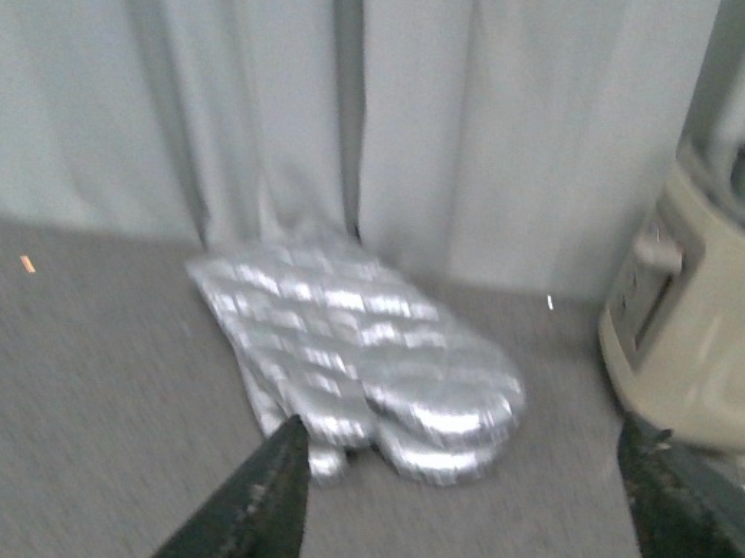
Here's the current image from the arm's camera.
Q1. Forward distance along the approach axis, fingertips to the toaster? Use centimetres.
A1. 22.8 cm

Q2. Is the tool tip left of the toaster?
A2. yes

